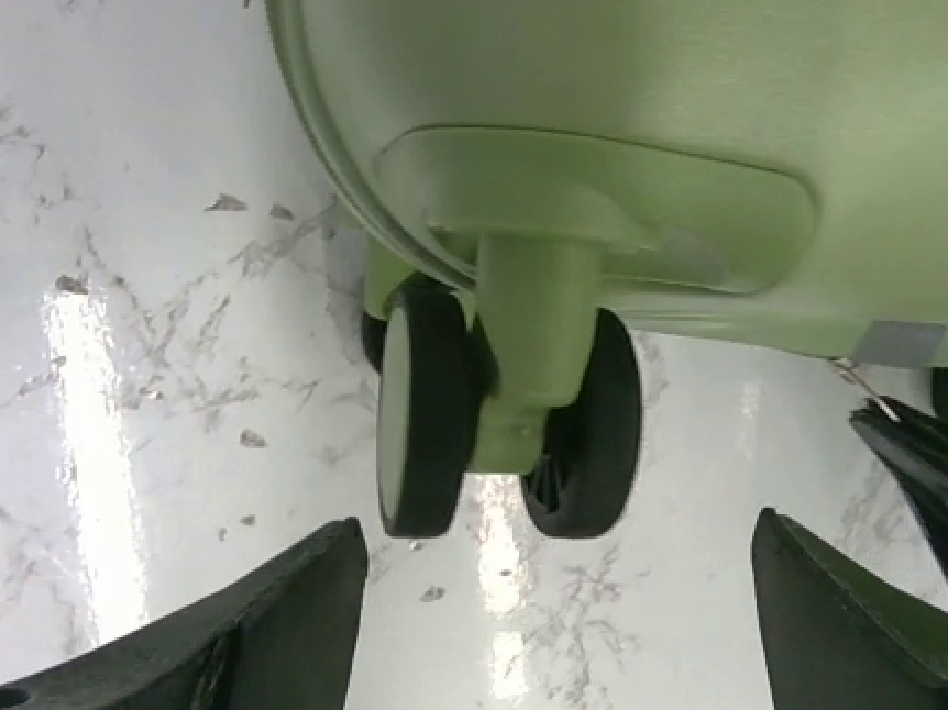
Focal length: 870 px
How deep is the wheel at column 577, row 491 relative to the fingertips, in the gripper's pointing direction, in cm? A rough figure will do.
3

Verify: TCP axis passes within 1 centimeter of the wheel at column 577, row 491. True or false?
False

